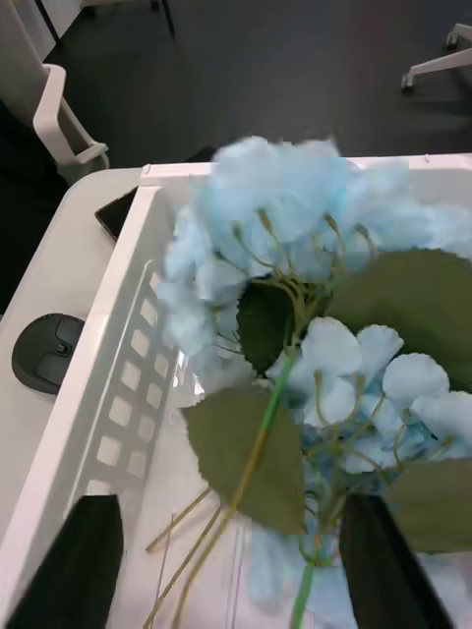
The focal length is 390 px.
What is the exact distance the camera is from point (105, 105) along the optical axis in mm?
2127

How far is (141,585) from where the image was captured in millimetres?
250

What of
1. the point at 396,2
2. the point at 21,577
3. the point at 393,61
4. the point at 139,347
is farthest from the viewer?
the point at 396,2

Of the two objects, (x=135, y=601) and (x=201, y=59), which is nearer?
(x=135, y=601)

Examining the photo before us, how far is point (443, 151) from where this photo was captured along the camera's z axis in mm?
1502

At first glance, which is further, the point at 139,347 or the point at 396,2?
the point at 396,2

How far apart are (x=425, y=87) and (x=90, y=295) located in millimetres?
1966

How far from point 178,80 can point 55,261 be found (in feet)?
6.964

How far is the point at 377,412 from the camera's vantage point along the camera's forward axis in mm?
195

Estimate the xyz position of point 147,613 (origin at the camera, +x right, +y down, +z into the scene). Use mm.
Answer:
(-55, 190, 242)

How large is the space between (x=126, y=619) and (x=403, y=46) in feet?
8.213

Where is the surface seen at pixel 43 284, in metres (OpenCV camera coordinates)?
(-0.211, -0.034, 0.427)

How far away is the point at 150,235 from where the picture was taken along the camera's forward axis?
29.8 centimetres

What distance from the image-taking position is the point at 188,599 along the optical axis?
0.244 m

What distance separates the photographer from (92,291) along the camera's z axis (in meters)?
0.411

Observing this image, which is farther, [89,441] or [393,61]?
[393,61]

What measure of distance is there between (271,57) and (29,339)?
7.576ft

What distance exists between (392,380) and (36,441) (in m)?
0.296

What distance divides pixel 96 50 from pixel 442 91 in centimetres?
216.1

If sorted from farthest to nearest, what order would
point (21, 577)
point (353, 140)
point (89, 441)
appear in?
1. point (353, 140)
2. point (89, 441)
3. point (21, 577)

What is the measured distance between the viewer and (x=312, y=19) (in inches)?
89.74

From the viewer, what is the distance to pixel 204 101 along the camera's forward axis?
1.982 metres

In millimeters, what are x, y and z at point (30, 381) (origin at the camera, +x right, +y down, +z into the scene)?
(-180, 60, 340)
